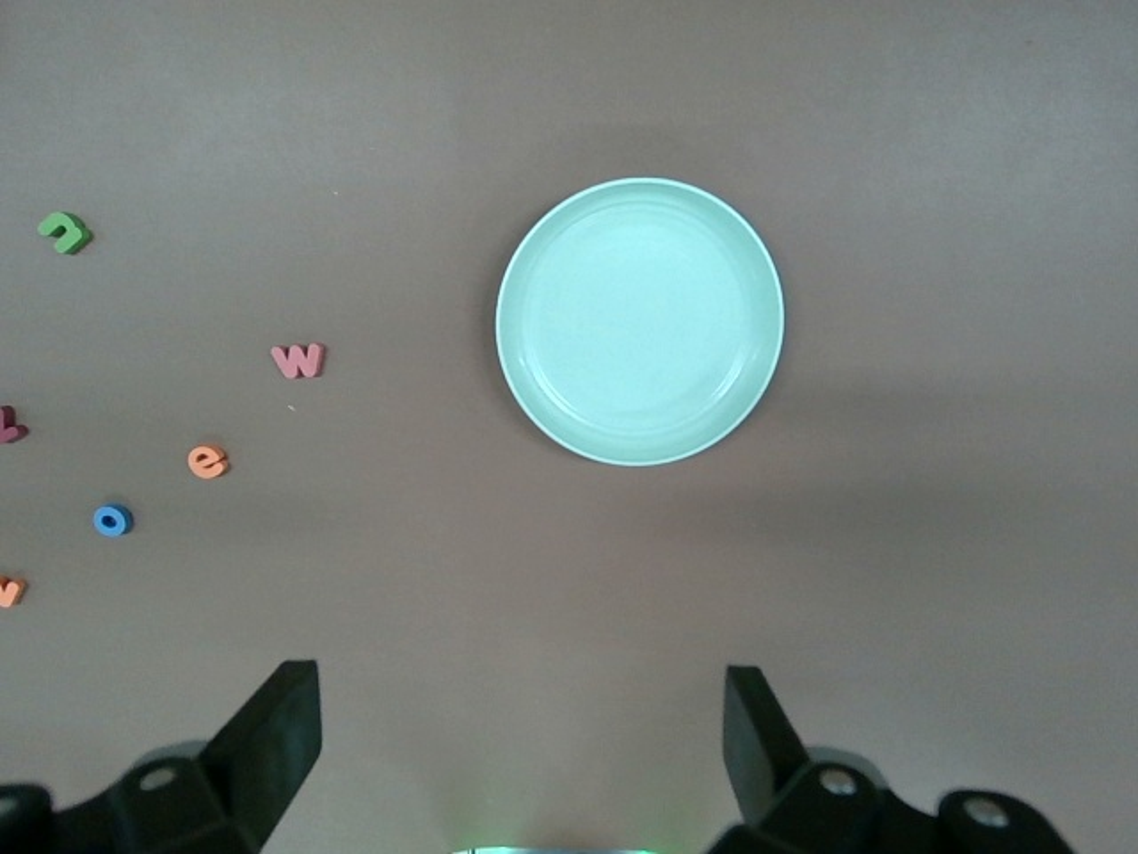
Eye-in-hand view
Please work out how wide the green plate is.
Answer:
Roughly 197 millimetres.
